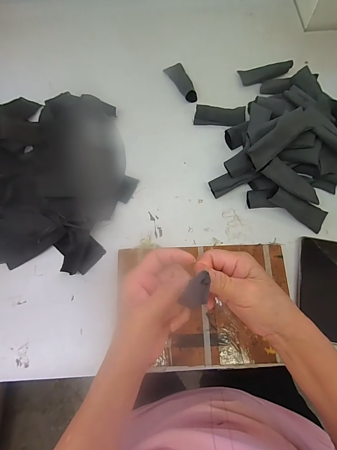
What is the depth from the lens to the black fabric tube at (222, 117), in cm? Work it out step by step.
Edge pixels: (194, 114), (245, 117)
True size parallel to the image plane: about 10.2 cm
Size in the image = sqrt((245 - 194)^2 + (117 - 114)^2) = 51 px
Focal length: about 260 px
Distance = focal length * true size / size in the image = 260 * 10.2 / 51 = 52.0 cm
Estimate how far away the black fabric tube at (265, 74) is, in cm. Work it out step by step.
Edge pixels: (239, 76), (293, 65)
True size parallel to the image plane: about 11.7 cm
Size in the image = sqrt((293 - 239)^2 + (76 - 65)^2) = 55 px
Distance = focal length * true size / size in the image = 260 * 11.7 / 55 = 55.3 cm
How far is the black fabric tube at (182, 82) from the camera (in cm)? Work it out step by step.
Edge pixels: (168, 67), (196, 101)
True size parallel to the image plane: about 9.5 cm
Size in the image = sqrt((196 - 168)^2 + (101 - 67)^2) = 44 px
Distance = focal length * true size / size in the image = 260 * 9.5 / 44 = 56.1 cm
